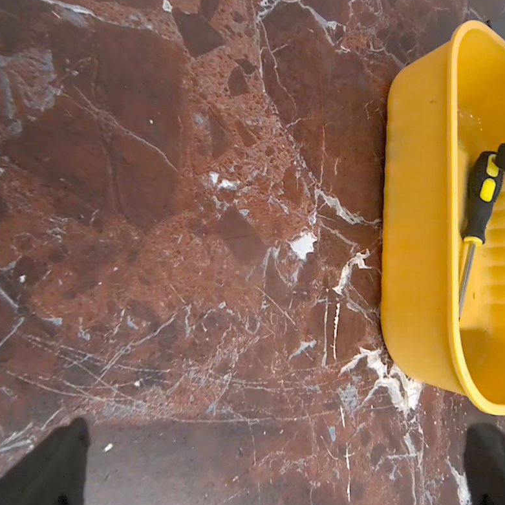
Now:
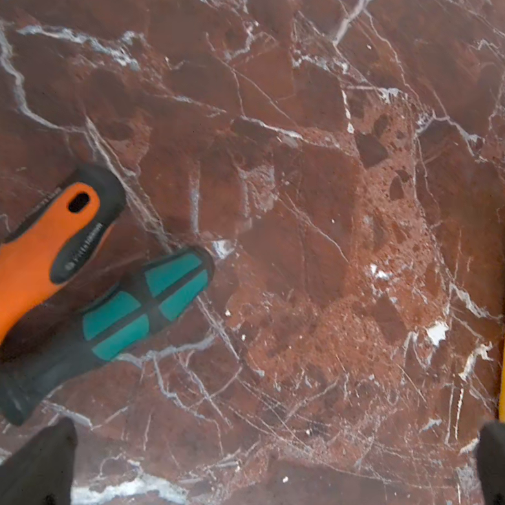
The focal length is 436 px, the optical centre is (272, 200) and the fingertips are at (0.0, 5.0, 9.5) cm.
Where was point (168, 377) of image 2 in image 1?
out of view
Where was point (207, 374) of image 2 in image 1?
out of view
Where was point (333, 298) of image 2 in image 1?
[161, 216]
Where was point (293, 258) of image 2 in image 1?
[94, 171]
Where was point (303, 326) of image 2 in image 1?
[118, 254]
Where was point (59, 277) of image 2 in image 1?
out of view
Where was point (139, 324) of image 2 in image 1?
out of view
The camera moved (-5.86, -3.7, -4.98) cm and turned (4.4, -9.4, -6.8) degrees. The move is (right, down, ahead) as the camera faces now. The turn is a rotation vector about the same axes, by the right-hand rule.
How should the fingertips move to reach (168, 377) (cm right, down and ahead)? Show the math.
Match in image 1: out of view, so can't triangulate
Depth ≈ 21.5 cm
Right of the camera ≈ -5.1 cm
Down from the camera ≈ 8.2 cm
Offset = (right, down, depth) - fingertips = (-5.1, 8.2, 21.5) - (0.0, 5.0, 9.5) = (-5.1, 3.2, 12.0) cm
If I closed now, would that point be between the fingertips? no
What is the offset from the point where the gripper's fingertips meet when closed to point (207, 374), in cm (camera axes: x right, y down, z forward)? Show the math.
Match in image 1: out of view, so can't triangulate
Depth ≈ 22.5 cm
Right of the camera ≈ -3.4 cm
Down from the camera ≈ 8.4 cm
Offset = (right, down, depth) - fingertips = (-3.4, 8.4, 22.5) - (0.0, 5.0, 9.5) = (-3.4, 3.4, 13.0) cm
If I closed now, would that point be between the fingertips? no
